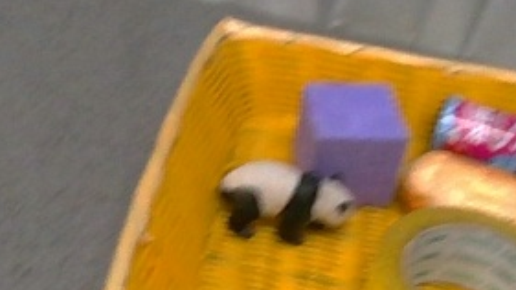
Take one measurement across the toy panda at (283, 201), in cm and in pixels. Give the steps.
Real span ≈ 8.2 cm
Edges: (220, 192), (351, 212)
Apparent span = √((351 - 220)² + (212 - 192)²) = 133 px
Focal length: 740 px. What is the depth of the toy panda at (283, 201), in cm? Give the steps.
Distance = focal length · real span / apparent span = 740 · 8.2 / 133 = 45.6 cm
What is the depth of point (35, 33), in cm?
64.4
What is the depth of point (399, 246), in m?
0.409
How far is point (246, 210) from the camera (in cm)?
44.8
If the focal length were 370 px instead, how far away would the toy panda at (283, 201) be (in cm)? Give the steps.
Distance = focal length · real span / apparent span = 370 · 8.2 / 133 = 22.8 cm
